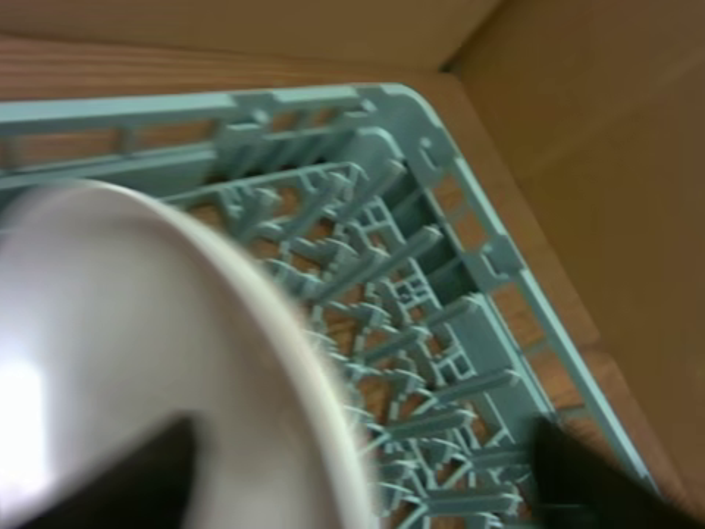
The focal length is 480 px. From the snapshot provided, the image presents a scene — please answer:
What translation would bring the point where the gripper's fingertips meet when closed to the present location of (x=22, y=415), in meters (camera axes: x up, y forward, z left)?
(-0.017, 0.070, 0.115)

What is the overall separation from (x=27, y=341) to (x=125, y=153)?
4.75 inches

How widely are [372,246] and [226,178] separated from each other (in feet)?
0.409

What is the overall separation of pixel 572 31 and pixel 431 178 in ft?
0.894

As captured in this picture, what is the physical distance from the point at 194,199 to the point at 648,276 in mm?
438

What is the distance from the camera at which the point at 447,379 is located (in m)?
0.366

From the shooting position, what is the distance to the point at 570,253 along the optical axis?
53.3 centimetres

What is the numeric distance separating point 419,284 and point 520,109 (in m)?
0.291

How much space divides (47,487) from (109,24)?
317mm

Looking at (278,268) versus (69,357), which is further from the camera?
(278,268)

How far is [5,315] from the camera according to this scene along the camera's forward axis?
0.162 metres

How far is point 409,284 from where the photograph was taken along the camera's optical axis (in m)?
0.377

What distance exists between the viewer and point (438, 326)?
36.3cm

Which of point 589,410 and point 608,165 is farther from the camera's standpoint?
point 608,165

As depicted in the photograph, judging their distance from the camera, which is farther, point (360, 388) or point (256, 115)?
point (360, 388)

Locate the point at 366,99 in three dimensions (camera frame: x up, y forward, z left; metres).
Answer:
(0.115, 0.331, -0.010)

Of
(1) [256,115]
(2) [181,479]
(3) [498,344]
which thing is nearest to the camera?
(2) [181,479]

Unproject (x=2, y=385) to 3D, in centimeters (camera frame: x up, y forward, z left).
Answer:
(-4.2, 16.5, 12.0)

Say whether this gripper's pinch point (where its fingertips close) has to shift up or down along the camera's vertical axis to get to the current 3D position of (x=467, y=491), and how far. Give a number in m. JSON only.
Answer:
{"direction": "down", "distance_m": 0.102}

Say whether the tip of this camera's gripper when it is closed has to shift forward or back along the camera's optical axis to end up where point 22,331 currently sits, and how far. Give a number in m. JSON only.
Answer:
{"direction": "forward", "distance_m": 0.068}

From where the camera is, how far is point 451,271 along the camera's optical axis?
0.368 metres

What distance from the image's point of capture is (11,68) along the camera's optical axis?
31.0 centimetres

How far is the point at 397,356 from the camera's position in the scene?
1.137 ft

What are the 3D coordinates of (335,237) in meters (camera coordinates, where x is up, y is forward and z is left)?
(0.021, 0.367, 0.012)

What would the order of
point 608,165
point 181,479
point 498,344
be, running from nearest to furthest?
point 181,479 → point 498,344 → point 608,165

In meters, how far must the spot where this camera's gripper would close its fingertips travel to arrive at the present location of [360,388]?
0.242

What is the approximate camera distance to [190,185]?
30.7 centimetres
